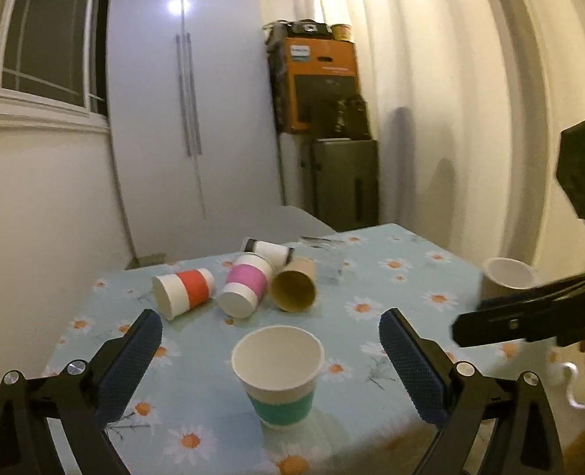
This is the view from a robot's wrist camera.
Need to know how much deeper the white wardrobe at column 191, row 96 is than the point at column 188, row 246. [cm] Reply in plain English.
The additional distance from the camera to the white wardrobe at column 191, row 96, beyond the point at column 188, row 246, is 57.0 centimetres.
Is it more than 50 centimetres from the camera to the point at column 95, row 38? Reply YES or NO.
YES
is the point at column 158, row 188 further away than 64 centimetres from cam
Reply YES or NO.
YES
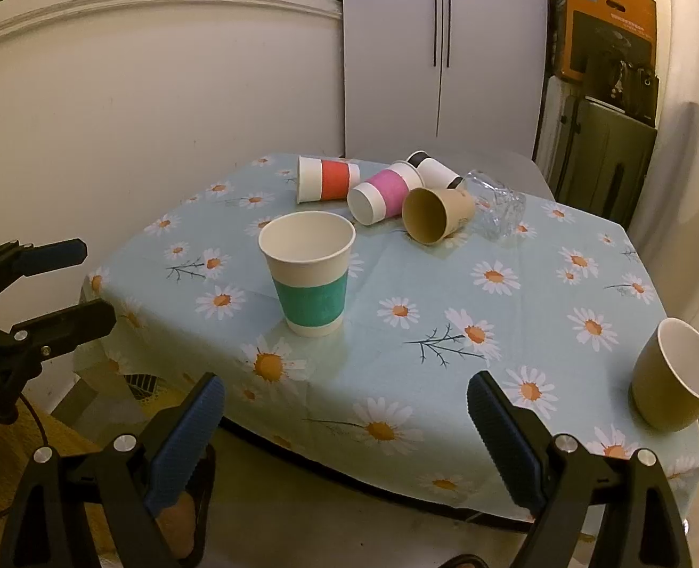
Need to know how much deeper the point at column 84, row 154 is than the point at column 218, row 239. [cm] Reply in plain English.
The additional distance from the camera to the point at column 84, row 154, beyond the point at column 218, row 239, is 8.6 centimetres.
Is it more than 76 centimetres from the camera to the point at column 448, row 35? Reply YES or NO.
YES
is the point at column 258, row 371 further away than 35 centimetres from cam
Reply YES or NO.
NO
